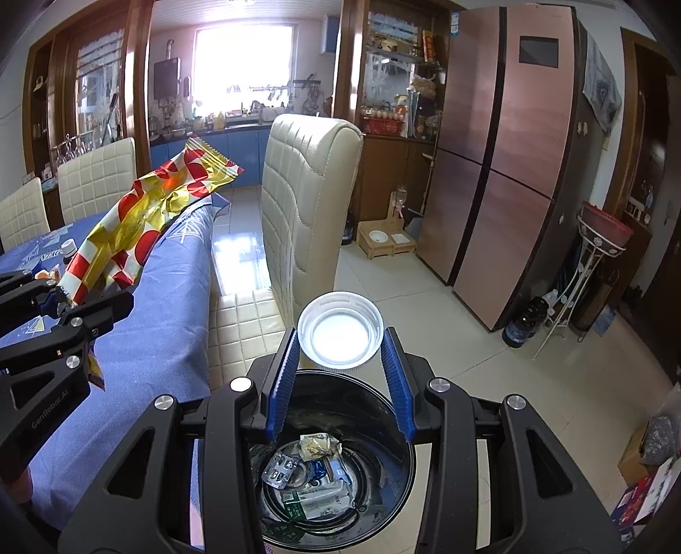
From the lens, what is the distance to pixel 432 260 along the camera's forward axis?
169.1cm

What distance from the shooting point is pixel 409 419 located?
0.213ft

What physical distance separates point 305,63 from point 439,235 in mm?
3029

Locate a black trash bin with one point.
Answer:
[400, 431]

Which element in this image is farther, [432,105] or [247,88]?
[247,88]

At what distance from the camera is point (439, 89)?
160.6 cm

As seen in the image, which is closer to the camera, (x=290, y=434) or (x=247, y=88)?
(x=290, y=434)

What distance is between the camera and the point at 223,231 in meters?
2.098

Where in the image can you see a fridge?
[511, 149]

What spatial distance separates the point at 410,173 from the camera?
5.917ft

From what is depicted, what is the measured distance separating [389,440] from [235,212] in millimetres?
2540

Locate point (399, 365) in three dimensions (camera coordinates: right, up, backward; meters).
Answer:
(0.022, -0.033, -0.089)

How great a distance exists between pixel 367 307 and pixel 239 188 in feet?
10.891

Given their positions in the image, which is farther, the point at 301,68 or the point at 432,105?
the point at 301,68

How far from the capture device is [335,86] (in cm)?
158.4

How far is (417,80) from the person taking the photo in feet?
5.226

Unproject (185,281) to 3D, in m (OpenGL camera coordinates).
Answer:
(-0.217, -0.011, -0.325)

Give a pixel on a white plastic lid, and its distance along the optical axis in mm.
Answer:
(341, 335), 126 mm

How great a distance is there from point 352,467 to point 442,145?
1599 millimetres

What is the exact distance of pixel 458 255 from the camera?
1449 millimetres
